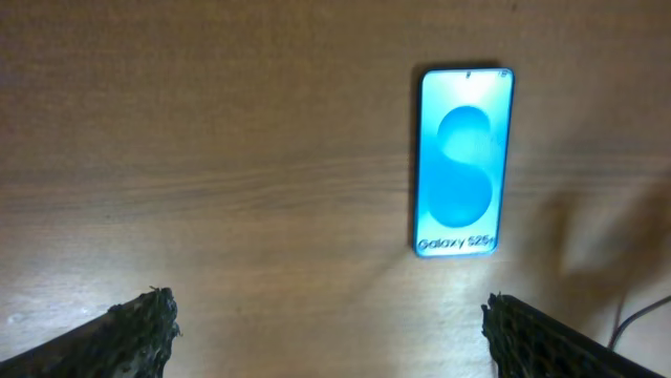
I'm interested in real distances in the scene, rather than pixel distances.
Going straight from point <648, 231> to point <105, 170> covers 488 mm.
Going straight from point <577, 238> to point <435, 170> covers 163 mm.
Going straight from point <527, 17> to point <30, 300> covers 470 mm.
Relative to the camera, point <435, 170> sits at a depth of 280 mm.
